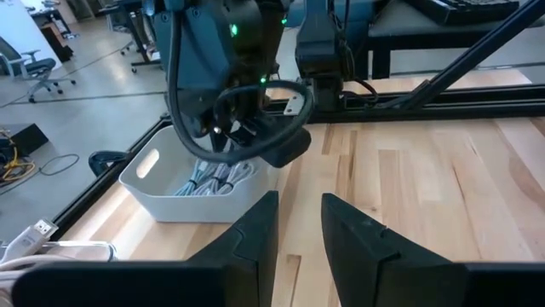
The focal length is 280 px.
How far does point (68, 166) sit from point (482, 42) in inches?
106.01

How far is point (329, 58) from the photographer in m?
0.43

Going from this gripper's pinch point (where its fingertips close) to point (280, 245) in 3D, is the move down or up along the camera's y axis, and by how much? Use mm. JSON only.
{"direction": "down", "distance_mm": 86}

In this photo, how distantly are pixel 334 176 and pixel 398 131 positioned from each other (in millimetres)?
146

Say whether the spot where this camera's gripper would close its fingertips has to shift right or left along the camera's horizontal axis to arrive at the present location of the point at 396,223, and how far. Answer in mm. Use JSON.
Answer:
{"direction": "right", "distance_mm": 131}

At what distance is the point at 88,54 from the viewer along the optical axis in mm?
4568

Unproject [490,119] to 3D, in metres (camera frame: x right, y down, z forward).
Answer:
(0.344, -0.058, 0.434)

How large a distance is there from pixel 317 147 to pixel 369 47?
0.38m

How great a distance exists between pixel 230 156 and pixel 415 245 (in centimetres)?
18.1

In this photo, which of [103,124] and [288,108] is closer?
[288,108]

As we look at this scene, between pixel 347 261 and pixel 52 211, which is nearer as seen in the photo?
pixel 347 261

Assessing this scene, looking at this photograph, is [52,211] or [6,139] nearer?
[52,211]

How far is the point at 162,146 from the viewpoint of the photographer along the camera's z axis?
0.43 meters

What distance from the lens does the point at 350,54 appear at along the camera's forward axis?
461 millimetres

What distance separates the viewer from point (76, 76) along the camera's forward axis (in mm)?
4115

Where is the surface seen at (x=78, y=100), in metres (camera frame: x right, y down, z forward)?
(-2.486, -0.710, 3.460)

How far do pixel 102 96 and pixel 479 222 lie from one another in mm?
3961

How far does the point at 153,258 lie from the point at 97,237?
113 mm

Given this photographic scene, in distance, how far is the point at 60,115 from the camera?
10.286 feet

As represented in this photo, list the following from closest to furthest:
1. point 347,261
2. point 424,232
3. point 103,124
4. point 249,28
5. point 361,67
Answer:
1. point 347,261
2. point 249,28
3. point 424,232
4. point 361,67
5. point 103,124

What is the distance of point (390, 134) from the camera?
45.4cm

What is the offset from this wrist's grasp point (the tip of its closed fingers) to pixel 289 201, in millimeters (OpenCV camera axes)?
(9, 43, 270)

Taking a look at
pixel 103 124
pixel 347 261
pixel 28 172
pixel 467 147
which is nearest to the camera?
pixel 347 261

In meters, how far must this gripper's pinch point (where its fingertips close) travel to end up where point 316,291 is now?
0.21

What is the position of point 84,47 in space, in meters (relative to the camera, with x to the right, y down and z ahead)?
(-3.289, -1.882, 4.717)

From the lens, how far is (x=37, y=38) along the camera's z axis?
3830 millimetres

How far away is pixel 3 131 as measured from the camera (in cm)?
248.1
